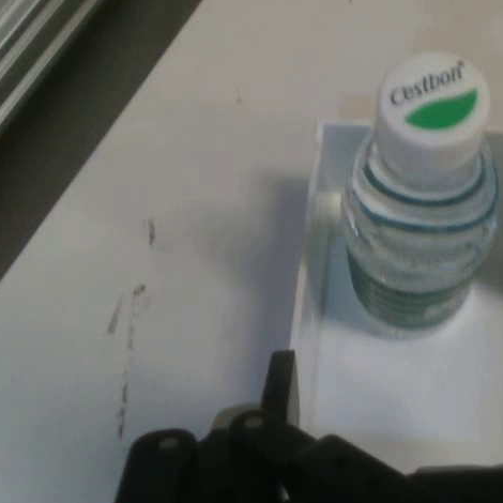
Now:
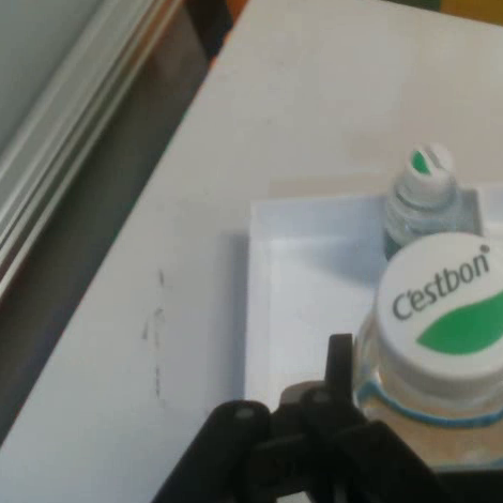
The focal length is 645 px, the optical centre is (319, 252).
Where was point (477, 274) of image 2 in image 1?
moved
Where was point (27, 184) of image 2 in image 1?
out of view
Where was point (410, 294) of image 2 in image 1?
moved
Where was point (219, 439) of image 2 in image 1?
on the gripper
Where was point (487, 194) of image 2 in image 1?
out of view
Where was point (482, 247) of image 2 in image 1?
moved
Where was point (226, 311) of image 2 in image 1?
[249, 303]
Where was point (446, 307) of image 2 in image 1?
moved
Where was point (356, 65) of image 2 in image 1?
out of view
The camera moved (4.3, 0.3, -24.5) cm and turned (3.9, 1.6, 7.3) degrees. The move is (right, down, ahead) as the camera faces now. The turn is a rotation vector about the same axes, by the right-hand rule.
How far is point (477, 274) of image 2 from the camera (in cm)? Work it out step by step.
In image 1: it moved, so can't triangulate
Depth by eye: about 14.8 cm
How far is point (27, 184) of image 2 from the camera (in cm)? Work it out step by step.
In image 1: out of view, so can't triangulate
Depth by eye: about 73.2 cm
